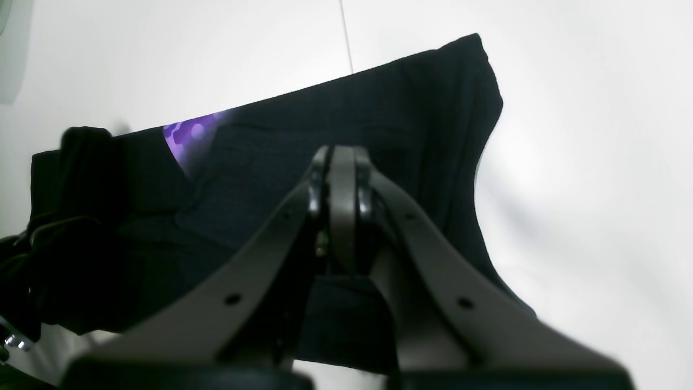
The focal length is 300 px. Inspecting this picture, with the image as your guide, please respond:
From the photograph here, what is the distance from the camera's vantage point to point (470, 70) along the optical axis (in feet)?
0.572

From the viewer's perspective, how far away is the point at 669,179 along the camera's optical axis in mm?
149

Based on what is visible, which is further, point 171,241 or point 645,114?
point 171,241

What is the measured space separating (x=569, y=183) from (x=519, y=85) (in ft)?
0.206

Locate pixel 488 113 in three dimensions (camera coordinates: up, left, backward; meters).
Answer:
(0.048, -0.082, -0.172)

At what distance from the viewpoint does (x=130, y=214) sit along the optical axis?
0.887 feet

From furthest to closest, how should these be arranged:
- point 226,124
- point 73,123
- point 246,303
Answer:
point 73,123
point 226,124
point 246,303

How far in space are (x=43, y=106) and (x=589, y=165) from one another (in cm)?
53.9

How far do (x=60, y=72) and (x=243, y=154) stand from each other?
30.0cm

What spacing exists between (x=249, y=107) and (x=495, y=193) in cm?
18.5

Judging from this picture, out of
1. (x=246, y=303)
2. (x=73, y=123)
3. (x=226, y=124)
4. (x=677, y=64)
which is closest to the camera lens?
(x=246, y=303)

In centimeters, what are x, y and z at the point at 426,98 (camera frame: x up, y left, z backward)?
(5.7, -4.7, -17.5)

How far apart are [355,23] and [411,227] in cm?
18.4

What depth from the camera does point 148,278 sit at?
26.0cm

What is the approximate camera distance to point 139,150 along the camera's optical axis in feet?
0.877

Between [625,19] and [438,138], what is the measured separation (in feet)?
0.376

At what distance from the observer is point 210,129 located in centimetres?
24.1

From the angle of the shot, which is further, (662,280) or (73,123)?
(73,123)

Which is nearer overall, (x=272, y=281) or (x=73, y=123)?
(x=272, y=281)

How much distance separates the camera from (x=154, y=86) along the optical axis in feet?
0.922

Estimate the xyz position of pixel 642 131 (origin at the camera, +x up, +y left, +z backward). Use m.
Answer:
(0.034, -0.155, -0.153)

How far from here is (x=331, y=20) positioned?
216 millimetres

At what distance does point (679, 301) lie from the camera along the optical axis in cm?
14.8
